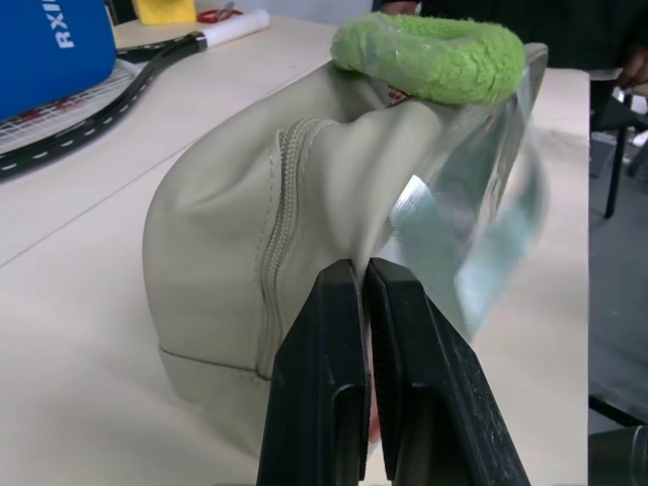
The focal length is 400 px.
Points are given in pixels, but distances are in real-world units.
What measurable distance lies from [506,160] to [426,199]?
3.23 inches

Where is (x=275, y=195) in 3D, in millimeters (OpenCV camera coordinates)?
(-15, -15, 124)

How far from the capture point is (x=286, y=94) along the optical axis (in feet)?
0.512

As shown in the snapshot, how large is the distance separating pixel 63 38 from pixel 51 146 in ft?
0.447

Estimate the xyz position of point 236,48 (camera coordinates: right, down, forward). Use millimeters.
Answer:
(-141, -317, 638)

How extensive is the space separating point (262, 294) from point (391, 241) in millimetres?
45

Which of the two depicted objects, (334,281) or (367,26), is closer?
(334,281)

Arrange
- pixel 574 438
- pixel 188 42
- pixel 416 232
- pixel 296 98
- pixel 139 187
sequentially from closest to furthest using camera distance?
pixel 416 232
pixel 296 98
pixel 574 438
pixel 139 187
pixel 188 42

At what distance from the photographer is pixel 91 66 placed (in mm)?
453

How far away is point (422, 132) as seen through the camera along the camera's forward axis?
12.4 cm

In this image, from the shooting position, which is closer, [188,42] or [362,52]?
[362,52]

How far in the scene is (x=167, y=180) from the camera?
0.457ft

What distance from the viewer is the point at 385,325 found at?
7.2 cm

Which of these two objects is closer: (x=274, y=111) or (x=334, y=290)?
(x=334, y=290)

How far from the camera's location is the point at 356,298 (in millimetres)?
75

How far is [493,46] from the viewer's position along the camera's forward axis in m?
0.126

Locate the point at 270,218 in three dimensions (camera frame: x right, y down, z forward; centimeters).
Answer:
(-1.7, -0.8, 12.6)

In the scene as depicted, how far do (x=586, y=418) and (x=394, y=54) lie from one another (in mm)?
212

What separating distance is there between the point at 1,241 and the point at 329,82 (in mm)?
285

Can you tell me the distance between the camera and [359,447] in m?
0.064

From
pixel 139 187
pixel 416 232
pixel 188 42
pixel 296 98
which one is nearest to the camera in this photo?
pixel 416 232

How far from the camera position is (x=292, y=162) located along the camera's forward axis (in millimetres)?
123

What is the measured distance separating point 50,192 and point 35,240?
2.48 inches
